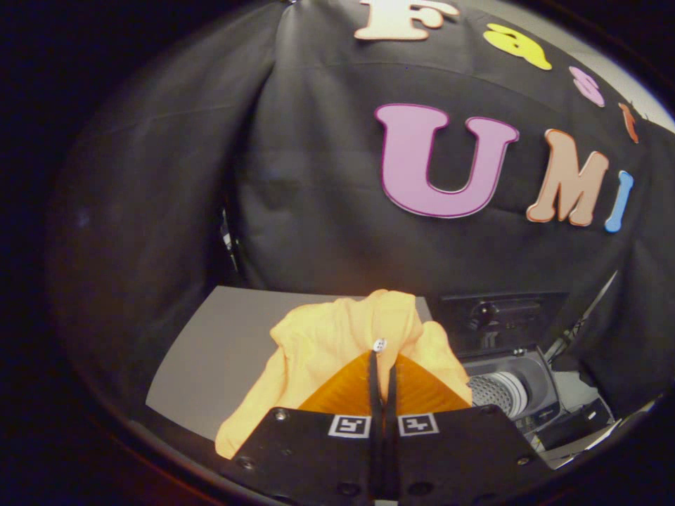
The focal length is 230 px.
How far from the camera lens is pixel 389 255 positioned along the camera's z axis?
612 millimetres

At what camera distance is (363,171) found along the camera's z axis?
50.8 centimetres

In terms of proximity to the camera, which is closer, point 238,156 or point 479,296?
point 479,296

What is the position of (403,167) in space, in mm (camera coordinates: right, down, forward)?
(142, -229, 484)

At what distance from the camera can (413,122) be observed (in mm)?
415

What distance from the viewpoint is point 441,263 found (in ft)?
1.960

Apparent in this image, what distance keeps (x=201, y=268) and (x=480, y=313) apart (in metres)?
0.623

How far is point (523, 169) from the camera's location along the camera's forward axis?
0.403 m

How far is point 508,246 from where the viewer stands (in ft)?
1.740

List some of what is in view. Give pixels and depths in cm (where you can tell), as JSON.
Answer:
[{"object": "small washing machine", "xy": [529, 373], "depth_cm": 39.3}, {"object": "yellow-orange garment", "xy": [336, 344]}, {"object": "knob", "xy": [481, 314], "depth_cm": 38.4}, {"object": "grey table", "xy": [227, 352]}]

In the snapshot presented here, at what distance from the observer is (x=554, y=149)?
0.331 meters

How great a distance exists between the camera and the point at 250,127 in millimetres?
466

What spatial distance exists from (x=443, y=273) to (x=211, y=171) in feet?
2.177

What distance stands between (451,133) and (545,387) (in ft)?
2.597

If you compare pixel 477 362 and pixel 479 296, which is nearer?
pixel 479 296

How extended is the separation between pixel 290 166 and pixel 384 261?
37.8cm

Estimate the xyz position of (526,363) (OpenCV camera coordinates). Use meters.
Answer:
(0.510, 0.364, 0.408)

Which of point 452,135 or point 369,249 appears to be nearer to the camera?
point 452,135
